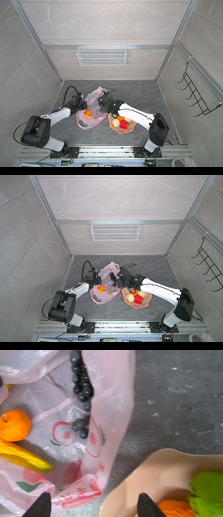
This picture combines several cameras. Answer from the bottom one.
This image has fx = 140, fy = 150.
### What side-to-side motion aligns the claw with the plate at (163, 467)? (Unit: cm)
Right 10.0 cm.

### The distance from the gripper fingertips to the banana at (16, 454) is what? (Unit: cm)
18.6 cm.

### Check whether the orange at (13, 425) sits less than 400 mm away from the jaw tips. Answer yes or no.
Yes.

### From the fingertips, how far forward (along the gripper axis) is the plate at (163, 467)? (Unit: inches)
3.4 in.

